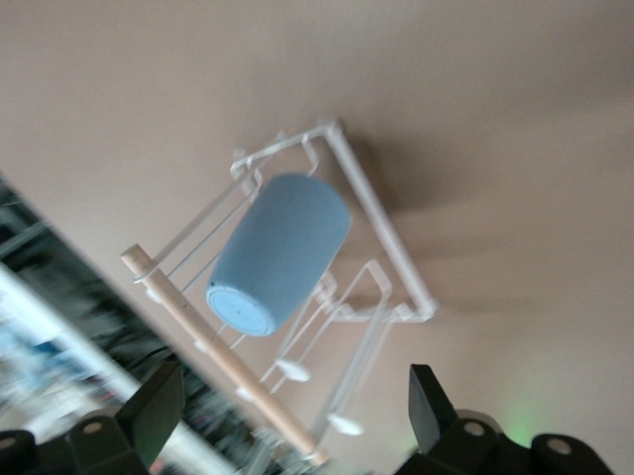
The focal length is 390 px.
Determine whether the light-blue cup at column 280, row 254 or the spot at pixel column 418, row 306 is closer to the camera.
the light-blue cup at column 280, row 254
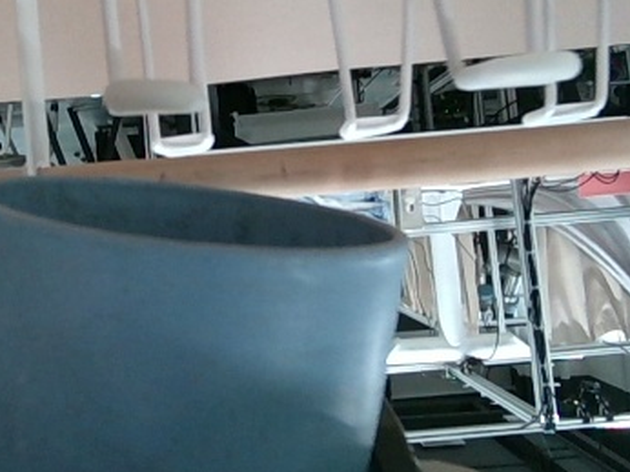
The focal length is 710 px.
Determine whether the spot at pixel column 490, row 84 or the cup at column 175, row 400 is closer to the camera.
the cup at column 175, row 400
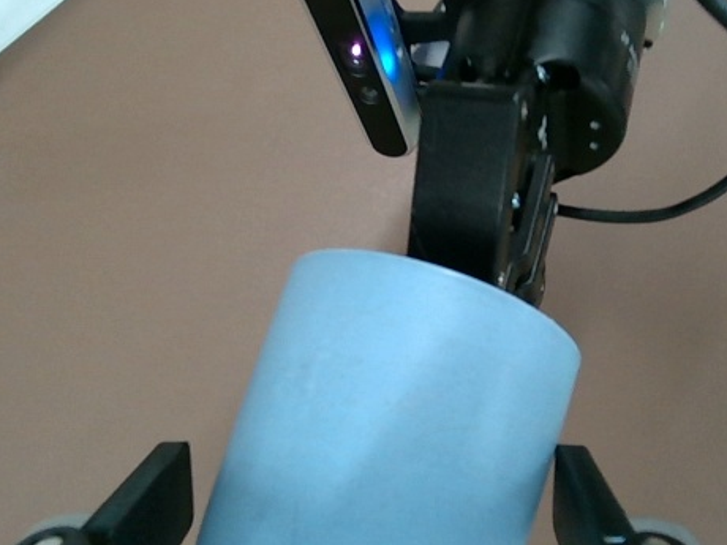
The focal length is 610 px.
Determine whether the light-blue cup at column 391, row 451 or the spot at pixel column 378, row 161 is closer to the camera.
the light-blue cup at column 391, row 451
